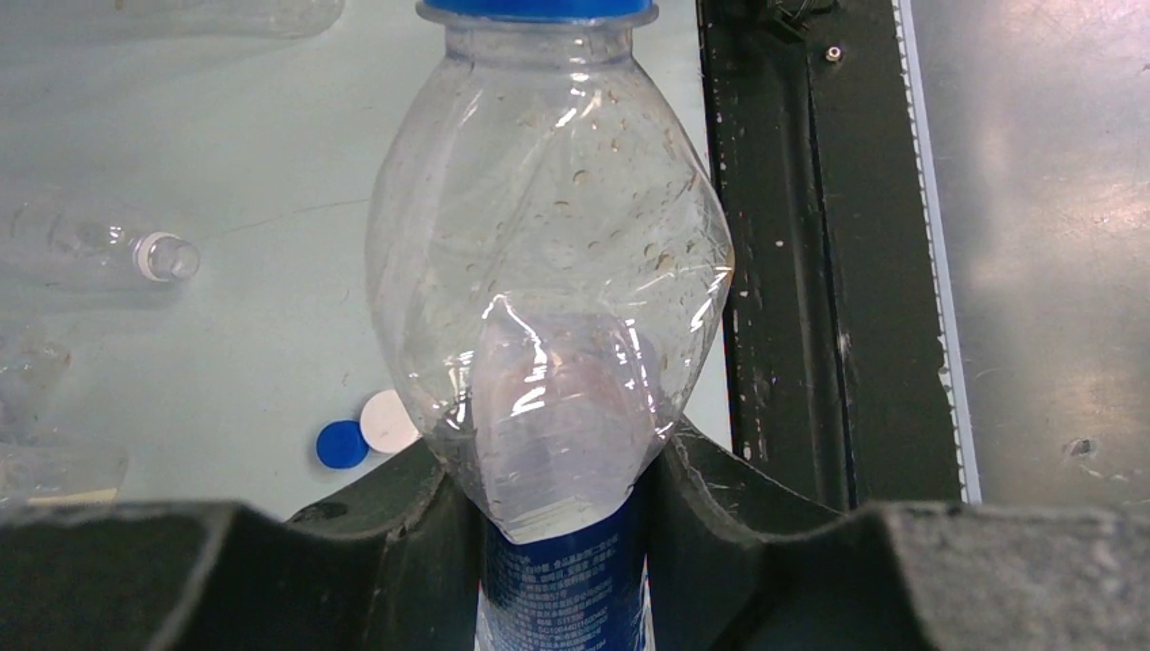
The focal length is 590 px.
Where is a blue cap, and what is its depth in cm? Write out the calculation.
Pixel: (341, 446)
Endpoints: (316, 444), (366, 444)
Span in the image = 366 − 316 = 50 px
Actual span ≈ 3.2 cm
Distance from the camera = focal length × actual span / span in the image = 590 × 3.2 / 50 = 37.8 cm
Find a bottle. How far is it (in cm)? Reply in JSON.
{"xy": [548, 238], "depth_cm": 8.1}
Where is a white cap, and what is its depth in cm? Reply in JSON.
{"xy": [389, 430], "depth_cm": 35.9}
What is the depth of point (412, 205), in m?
0.081
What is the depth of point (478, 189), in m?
0.077
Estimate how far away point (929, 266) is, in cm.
34.6
